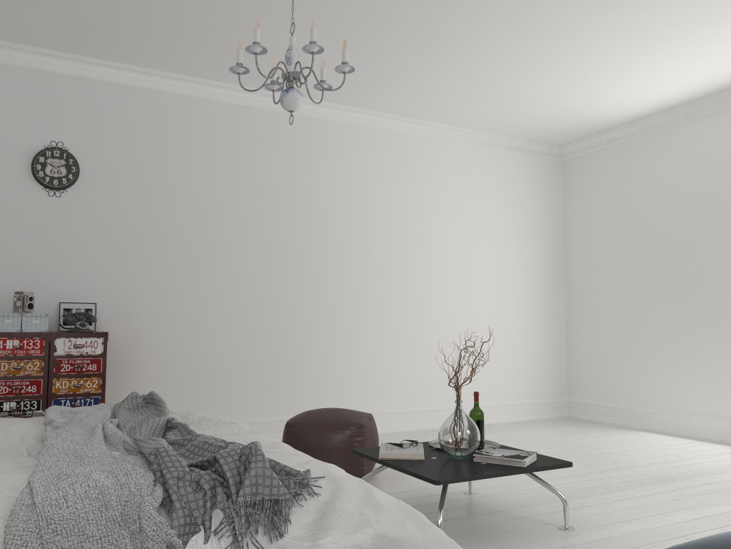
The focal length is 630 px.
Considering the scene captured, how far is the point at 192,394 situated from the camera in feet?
16.8

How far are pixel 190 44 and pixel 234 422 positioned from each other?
2.94 meters

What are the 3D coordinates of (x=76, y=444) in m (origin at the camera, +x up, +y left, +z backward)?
(-0.58, 0.99, -2.15)

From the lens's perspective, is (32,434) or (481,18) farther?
(481,18)

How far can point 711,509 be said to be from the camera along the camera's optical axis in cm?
341

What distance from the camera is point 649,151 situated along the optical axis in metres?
6.24

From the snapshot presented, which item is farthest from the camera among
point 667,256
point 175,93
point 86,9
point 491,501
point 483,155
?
point 483,155

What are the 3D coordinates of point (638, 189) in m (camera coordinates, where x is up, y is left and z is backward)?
(0.85, -2.73, -6.33)

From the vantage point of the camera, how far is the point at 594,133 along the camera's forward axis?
6692 mm

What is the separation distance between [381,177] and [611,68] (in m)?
2.21

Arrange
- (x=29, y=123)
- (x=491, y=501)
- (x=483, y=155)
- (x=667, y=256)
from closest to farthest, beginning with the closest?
1. (x=491, y=501)
2. (x=29, y=123)
3. (x=667, y=256)
4. (x=483, y=155)

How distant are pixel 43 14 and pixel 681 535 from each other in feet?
15.8

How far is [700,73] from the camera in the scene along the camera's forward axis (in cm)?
512

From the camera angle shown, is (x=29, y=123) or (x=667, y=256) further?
(x=667, y=256)

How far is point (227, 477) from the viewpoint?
1.73 metres

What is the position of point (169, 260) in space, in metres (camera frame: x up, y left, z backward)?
(0.11, 1.58, -5.10)

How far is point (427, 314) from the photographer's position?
6.24 m

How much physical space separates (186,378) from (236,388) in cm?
43

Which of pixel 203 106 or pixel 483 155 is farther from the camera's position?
pixel 483 155

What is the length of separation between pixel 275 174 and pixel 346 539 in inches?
167

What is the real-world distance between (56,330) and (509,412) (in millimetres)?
4380

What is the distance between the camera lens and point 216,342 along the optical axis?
5234 mm

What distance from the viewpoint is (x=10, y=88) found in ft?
15.3
